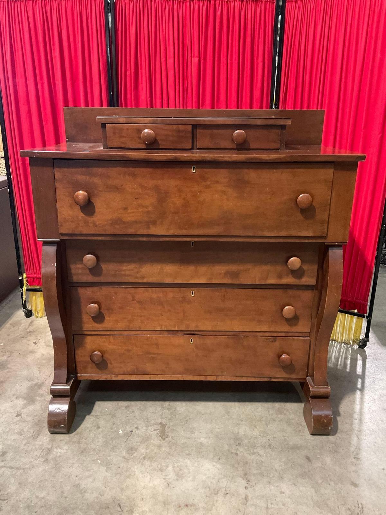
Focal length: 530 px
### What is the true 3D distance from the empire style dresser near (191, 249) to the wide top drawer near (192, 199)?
0.19 m.

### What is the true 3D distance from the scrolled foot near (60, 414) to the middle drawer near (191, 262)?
0.73 m.

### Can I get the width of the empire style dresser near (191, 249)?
1.04 m.

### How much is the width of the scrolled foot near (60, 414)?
0.09 m.

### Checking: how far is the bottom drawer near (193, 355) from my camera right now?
1.98 m.

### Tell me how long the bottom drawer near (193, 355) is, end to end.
0.86 m.

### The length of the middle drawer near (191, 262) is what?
0.88 m.

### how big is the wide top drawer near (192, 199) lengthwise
0.90 m.

